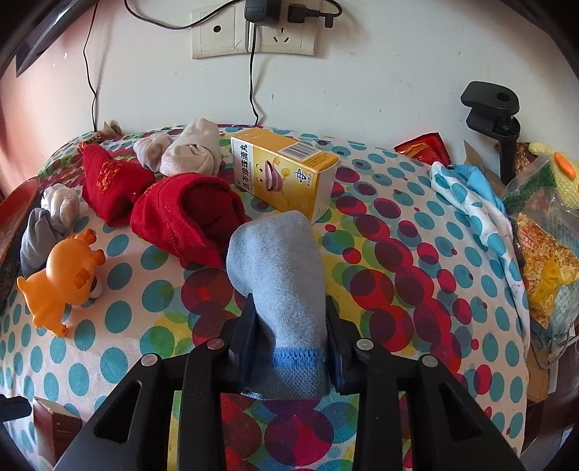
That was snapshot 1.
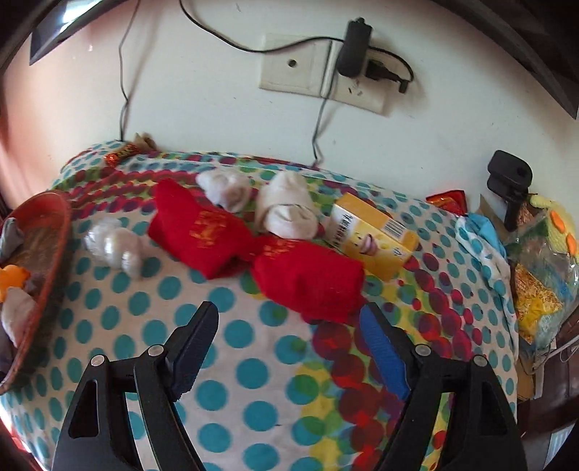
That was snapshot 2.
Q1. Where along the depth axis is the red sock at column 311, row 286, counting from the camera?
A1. Approximately 14.8 cm.

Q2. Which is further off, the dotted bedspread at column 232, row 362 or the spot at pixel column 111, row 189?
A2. The spot at pixel column 111, row 189.

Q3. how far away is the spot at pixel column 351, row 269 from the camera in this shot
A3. Approximately 14.0 cm.

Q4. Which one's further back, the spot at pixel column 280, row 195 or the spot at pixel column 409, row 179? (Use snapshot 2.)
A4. The spot at pixel column 409, row 179.

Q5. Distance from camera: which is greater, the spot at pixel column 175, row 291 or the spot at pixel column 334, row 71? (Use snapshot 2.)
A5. The spot at pixel column 334, row 71.

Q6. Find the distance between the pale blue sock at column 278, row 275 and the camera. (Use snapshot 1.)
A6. Approximately 9.4 cm.

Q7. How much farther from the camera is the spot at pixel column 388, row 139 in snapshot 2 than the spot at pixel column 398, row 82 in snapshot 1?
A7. 7.1 cm.

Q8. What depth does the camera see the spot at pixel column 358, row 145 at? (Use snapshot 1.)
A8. Approximately 26.9 cm.

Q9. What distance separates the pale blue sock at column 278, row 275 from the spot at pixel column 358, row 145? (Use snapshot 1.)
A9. Approximately 25.0 cm.

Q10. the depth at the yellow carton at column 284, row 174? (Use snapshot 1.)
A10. Approximately 15.1 cm.

